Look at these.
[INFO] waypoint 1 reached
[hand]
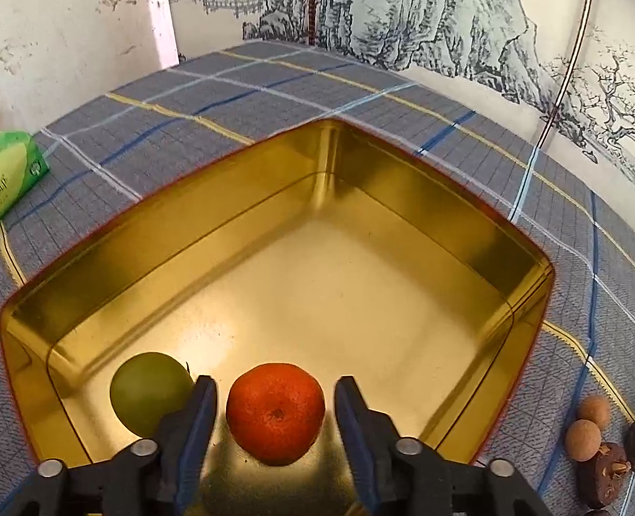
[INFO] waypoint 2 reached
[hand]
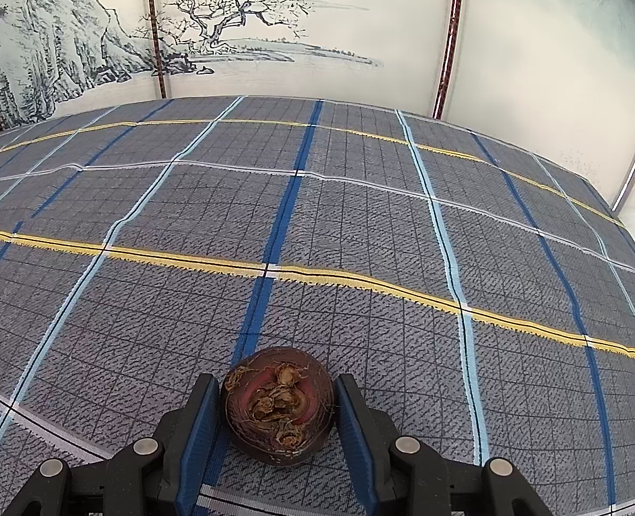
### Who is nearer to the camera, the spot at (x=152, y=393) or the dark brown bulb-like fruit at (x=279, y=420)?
The dark brown bulb-like fruit at (x=279, y=420).

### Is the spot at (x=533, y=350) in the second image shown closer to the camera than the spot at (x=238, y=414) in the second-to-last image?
No.

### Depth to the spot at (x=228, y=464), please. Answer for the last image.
0.097 m.

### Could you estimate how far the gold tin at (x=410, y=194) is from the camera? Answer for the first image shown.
0.207 m.

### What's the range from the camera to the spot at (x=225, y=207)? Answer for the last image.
0.206 m.

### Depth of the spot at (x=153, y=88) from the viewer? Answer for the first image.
0.375 m.

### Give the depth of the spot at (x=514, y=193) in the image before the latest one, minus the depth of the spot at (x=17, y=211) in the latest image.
0.077 m.

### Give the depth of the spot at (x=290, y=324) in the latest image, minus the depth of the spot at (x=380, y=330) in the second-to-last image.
-0.023 m.

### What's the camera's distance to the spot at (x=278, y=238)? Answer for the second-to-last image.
0.200 m.

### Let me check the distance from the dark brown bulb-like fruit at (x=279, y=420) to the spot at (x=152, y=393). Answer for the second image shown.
0.060 m.

